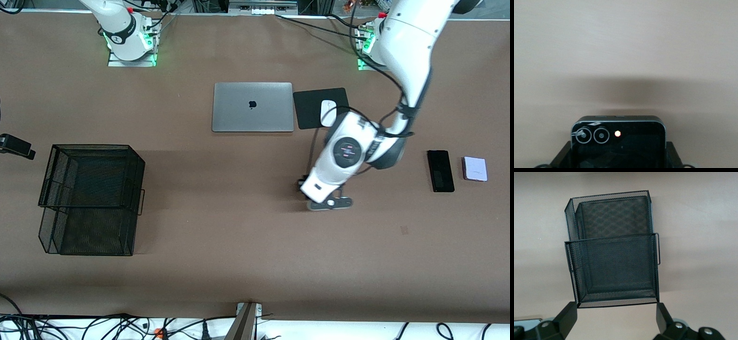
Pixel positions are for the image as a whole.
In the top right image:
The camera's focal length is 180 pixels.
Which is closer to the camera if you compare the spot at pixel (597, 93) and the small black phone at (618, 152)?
The nearer one is the small black phone at (618, 152).
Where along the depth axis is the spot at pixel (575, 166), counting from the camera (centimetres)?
14.1 cm.
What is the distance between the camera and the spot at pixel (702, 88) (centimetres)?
Depth: 20.8 cm.
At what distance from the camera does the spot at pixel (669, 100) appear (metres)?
About 0.210 m from the camera.
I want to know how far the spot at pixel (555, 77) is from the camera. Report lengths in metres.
About 0.205 m from the camera.
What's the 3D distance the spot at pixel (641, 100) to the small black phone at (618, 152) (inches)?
About 3.1 in, straight-line.
